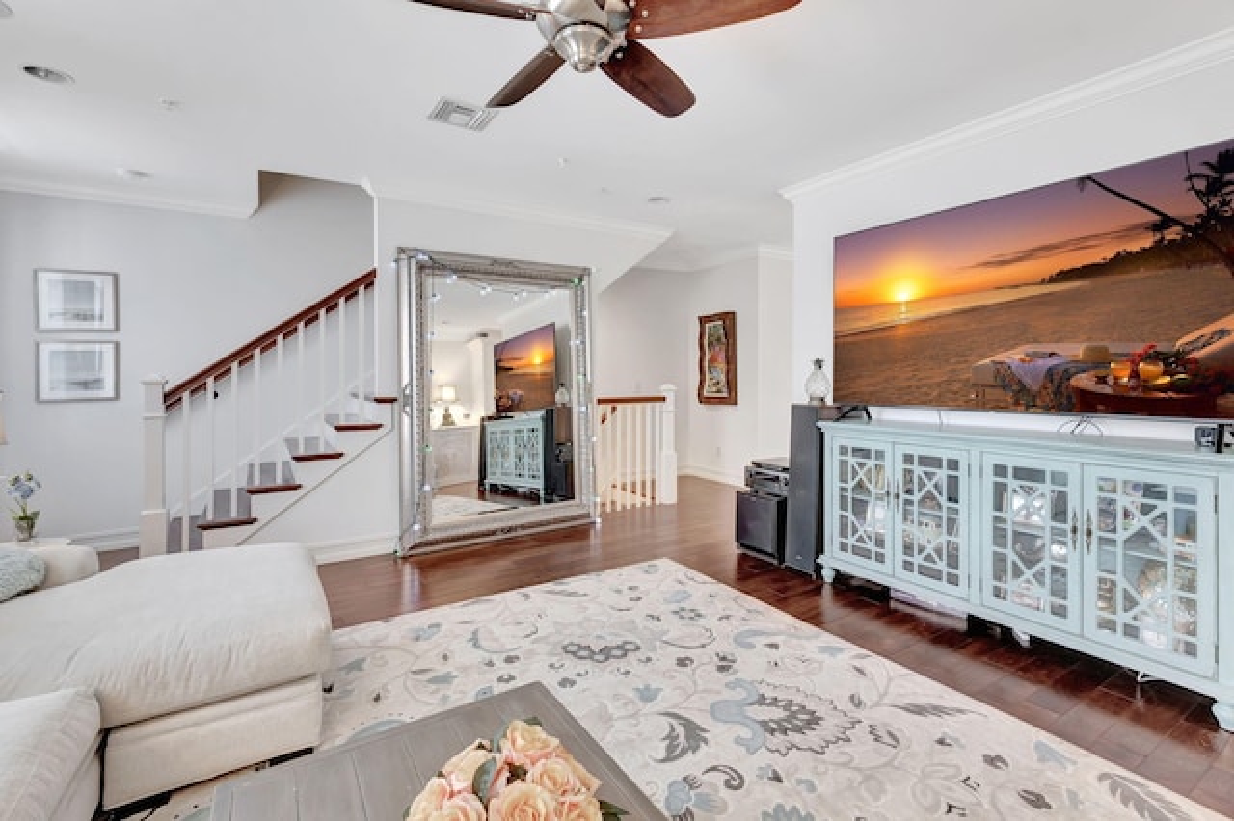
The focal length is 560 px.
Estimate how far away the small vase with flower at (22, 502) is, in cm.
282.5
